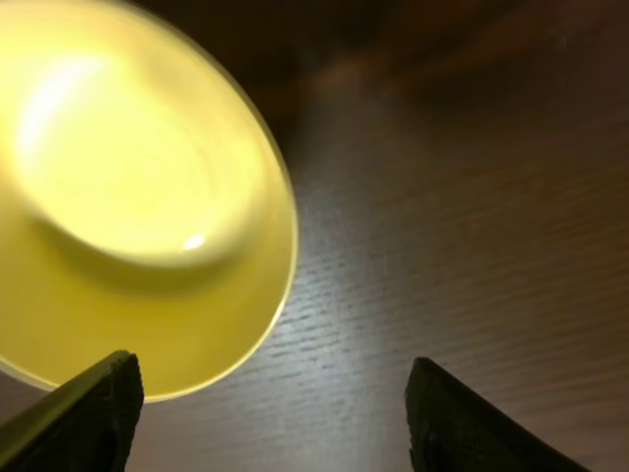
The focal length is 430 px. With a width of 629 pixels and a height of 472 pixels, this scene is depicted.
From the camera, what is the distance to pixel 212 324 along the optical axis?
5.50 inches

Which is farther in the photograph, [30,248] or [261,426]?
[261,426]

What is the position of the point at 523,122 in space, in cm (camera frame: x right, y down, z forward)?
(6.5, -3.5, 13.9)

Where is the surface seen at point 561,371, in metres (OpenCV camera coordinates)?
(0.096, 0.053, 0.177)

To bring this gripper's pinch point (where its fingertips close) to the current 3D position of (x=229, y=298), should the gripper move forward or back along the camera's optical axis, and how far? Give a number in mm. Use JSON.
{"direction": "forward", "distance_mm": 49}

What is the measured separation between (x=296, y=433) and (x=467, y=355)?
81 millimetres

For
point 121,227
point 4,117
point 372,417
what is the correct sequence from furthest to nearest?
point 372,417
point 121,227
point 4,117

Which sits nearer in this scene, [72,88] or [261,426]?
[72,88]

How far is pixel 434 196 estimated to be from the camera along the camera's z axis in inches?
5.85

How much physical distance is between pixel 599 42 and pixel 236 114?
10.8 cm

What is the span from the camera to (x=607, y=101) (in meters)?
0.137

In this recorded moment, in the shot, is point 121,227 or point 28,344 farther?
point 121,227

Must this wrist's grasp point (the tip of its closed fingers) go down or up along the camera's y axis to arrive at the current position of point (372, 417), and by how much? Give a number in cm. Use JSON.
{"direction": "down", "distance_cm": 4.4}

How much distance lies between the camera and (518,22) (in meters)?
0.128

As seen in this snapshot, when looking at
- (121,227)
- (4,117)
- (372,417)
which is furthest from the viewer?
(372,417)

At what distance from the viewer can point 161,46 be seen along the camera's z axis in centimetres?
12.1

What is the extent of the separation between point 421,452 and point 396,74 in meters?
0.104

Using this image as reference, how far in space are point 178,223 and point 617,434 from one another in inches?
7.78

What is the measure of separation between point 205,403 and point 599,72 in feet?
0.615

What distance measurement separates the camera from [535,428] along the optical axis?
18.8 cm

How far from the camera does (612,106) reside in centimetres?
13.8

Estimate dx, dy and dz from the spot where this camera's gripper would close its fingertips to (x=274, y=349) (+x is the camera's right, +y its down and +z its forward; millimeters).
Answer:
(-6, 12, 79)

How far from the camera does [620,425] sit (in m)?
0.187

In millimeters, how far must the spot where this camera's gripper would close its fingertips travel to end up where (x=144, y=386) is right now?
55

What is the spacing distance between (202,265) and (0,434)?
9.5cm

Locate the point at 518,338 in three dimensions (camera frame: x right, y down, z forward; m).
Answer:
(0.077, 0.039, 0.171)

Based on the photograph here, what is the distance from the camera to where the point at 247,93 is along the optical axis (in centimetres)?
13.4
